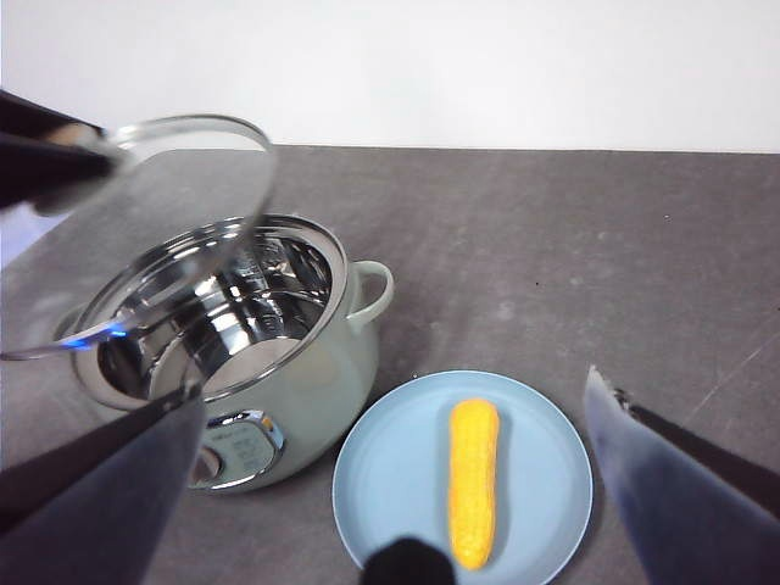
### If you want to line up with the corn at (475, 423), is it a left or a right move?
right

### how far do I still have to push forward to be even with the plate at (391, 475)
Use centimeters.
25.3 cm

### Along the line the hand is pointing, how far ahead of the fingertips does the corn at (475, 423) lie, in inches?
10.1 in

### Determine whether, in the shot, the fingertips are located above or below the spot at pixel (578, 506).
above

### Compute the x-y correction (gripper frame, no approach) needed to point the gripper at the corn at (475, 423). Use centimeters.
right by 6.2 cm, down by 18.6 cm

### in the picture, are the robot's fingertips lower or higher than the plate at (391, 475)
higher

